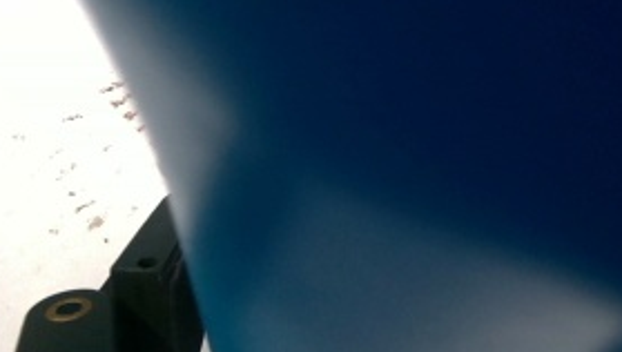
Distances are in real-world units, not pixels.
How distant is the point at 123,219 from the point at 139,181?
1.9cm

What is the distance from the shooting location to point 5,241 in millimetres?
178

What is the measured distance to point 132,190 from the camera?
0.648 ft

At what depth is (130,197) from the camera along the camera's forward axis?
0.640 ft

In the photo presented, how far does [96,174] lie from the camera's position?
20.2 cm

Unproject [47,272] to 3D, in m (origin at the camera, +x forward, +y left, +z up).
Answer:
(0.171, 0.096, -0.035)

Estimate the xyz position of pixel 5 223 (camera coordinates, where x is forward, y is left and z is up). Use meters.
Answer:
(0.183, 0.119, -0.019)

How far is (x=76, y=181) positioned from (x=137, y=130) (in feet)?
0.118

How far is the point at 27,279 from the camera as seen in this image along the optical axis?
0.169 m

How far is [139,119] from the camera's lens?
0.735ft

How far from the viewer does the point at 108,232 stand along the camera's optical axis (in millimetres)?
184

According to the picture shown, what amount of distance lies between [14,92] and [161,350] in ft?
0.684

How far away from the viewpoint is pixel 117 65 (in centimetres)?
24.9

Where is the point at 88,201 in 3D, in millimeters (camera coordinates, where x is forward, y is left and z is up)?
(192, 90, -10)

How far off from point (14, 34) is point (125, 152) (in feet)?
0.381

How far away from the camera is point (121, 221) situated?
187 millimetres
